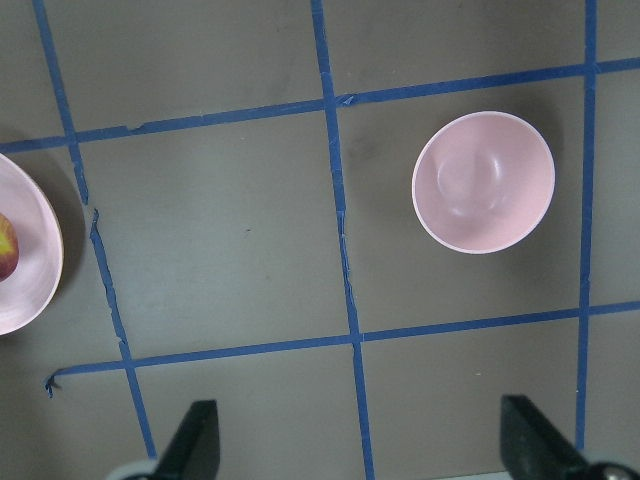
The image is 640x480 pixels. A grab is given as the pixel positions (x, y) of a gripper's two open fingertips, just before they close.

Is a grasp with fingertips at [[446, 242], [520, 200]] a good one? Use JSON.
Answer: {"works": false, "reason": "too_narrow"}

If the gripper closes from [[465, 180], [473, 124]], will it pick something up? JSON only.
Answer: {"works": false, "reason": "too_narrow"}

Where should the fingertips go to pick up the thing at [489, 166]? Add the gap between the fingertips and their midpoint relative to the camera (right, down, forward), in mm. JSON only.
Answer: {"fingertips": [[479, 166], [509, 105]], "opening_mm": 56, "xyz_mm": [151, -92, 404]}

